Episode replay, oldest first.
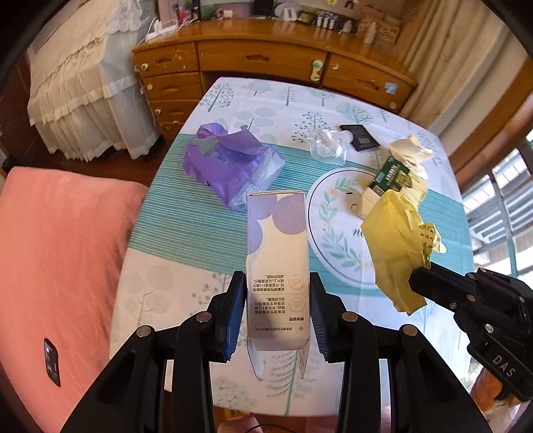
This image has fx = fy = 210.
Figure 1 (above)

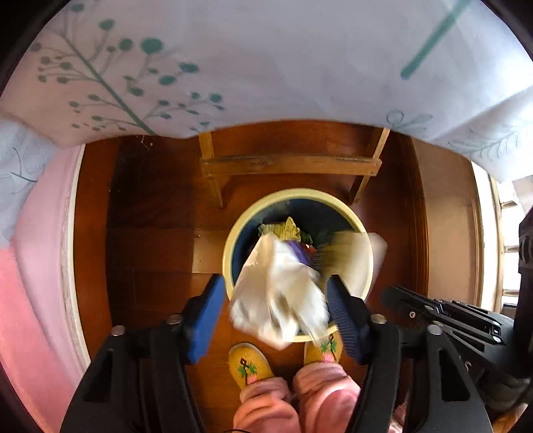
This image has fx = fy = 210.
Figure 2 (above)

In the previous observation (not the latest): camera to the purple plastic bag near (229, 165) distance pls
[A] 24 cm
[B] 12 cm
A

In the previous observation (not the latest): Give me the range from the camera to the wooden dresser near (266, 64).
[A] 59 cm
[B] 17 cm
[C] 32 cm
A

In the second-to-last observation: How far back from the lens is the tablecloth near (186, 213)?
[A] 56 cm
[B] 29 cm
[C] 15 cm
B

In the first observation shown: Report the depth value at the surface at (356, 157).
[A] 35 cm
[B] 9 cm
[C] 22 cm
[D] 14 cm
A

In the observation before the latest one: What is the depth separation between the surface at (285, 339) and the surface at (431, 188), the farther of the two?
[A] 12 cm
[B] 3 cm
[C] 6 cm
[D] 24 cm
D

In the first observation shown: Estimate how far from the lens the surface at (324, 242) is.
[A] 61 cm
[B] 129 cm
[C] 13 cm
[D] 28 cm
D

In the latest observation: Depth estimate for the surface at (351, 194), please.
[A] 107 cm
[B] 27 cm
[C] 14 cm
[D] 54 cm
D

